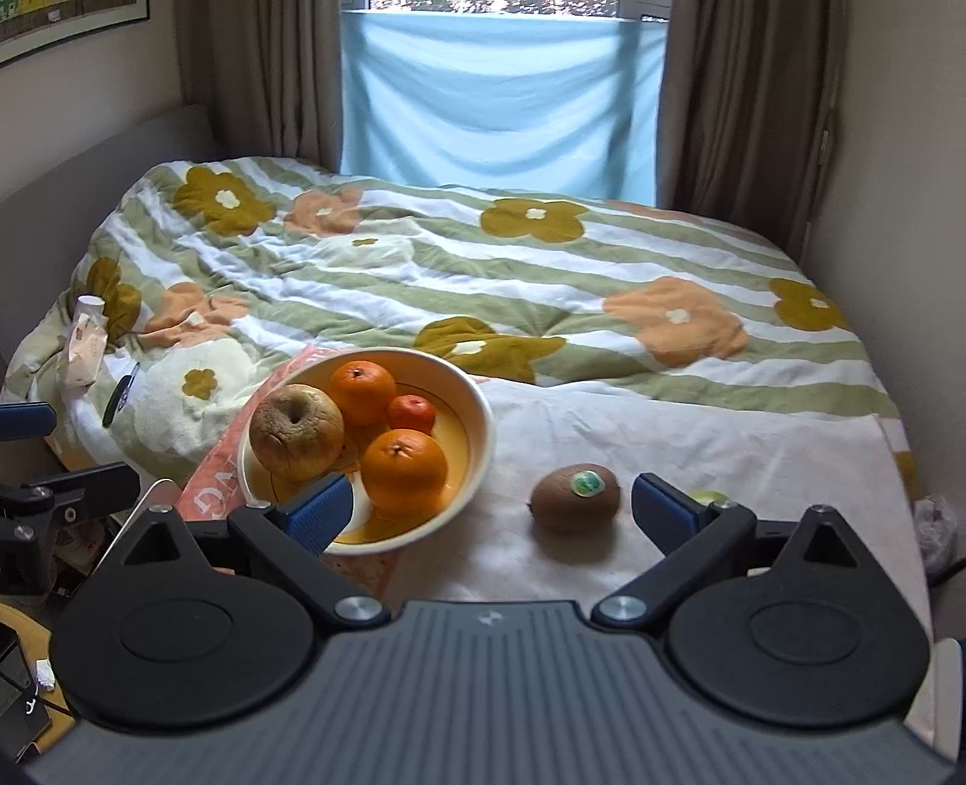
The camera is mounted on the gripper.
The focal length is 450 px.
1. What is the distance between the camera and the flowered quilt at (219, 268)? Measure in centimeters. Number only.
92.1
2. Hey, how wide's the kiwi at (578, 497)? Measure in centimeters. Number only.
6.1
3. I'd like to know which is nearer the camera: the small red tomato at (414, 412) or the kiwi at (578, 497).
kiwi
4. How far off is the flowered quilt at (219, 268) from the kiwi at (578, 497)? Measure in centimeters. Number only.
100.2
